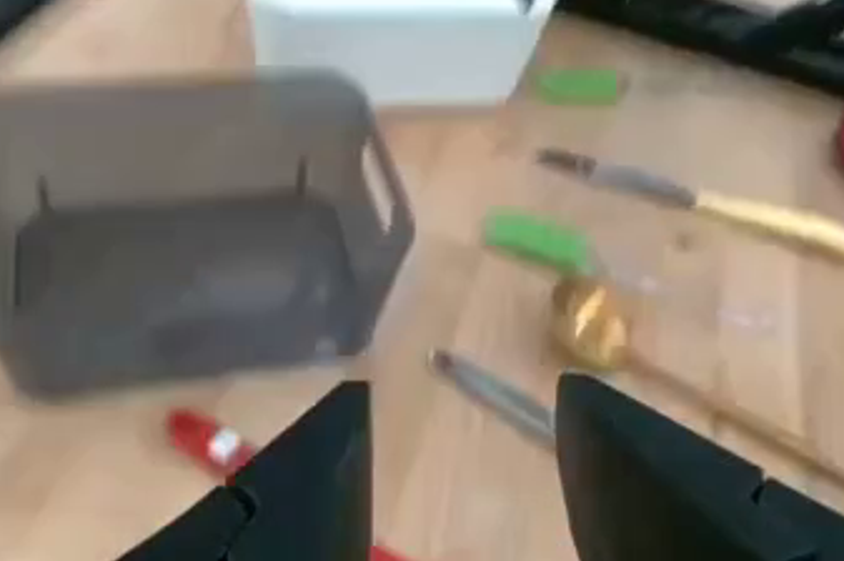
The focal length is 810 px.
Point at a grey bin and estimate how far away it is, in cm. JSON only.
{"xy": [184, 219], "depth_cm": 45.4}
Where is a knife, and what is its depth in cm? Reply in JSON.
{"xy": [785, 221], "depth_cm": 51.0}
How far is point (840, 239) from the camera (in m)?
0.503
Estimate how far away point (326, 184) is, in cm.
47.4
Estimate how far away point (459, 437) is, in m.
0.390
